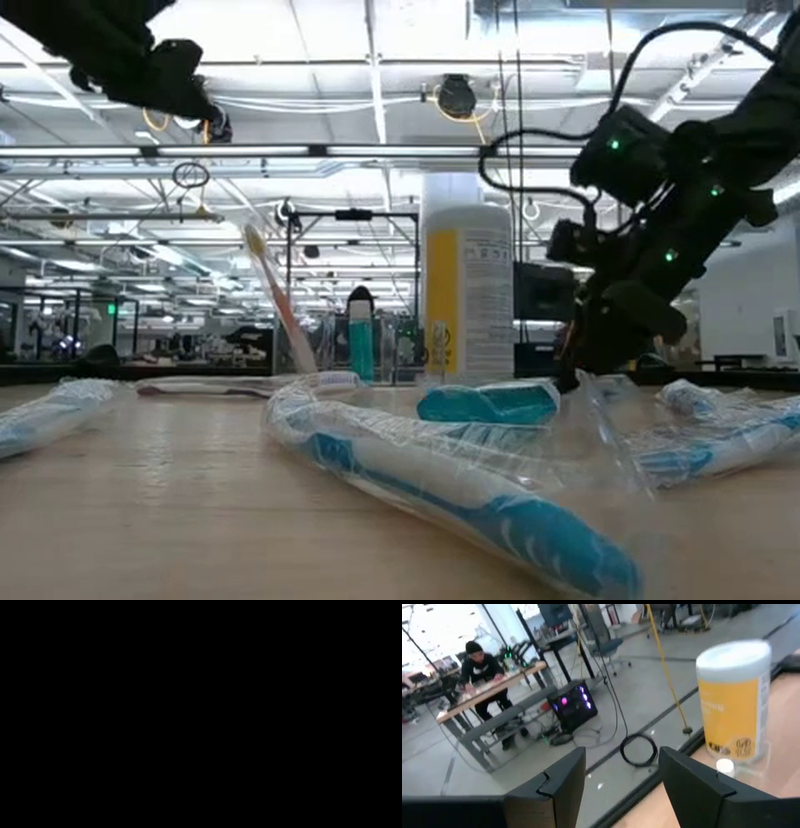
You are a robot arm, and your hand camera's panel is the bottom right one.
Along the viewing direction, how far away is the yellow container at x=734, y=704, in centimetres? About 32.6 cm.
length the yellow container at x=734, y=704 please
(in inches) About 8.6 in.
